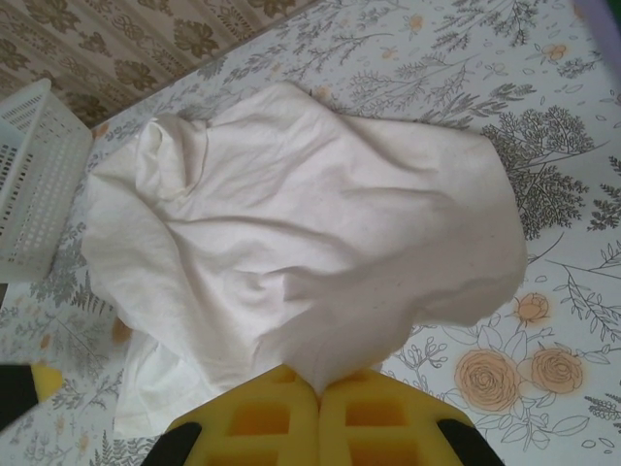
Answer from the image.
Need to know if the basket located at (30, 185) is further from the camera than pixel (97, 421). Yes
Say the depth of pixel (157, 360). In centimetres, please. About 39.4cm
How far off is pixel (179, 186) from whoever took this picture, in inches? About 18.4in
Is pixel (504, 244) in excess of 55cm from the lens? No
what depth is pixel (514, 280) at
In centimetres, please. About 25.6cm
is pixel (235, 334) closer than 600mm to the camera Yes
